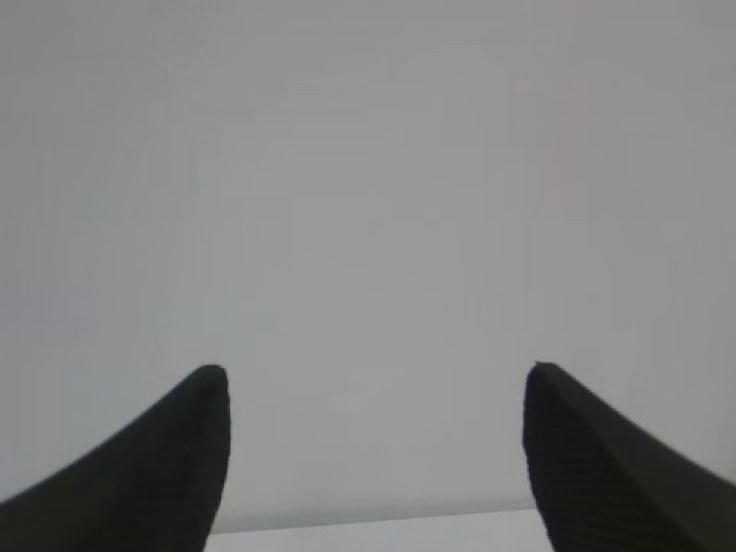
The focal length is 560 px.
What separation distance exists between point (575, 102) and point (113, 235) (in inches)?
16.21

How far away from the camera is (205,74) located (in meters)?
0.445

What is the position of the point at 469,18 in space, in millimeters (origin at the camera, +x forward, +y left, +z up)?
(475, -85, 199)

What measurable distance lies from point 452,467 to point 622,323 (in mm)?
229

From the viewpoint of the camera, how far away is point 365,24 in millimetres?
456

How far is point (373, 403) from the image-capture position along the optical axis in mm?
547

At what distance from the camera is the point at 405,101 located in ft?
1.570

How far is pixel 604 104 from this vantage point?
517mm

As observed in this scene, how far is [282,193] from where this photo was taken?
473mm

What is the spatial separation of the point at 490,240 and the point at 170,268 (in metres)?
0.284

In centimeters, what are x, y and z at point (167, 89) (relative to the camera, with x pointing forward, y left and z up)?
(44.2, 15.6, 13.1)

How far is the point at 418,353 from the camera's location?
1.785 feet

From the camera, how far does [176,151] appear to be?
453mm

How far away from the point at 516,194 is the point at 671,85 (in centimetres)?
17.4

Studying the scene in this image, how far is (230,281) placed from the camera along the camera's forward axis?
1.569ft

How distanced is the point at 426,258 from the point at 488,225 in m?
0.066

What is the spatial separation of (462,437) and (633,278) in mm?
235

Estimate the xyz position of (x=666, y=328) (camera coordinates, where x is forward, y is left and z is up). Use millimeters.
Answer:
(594, -311, -74)
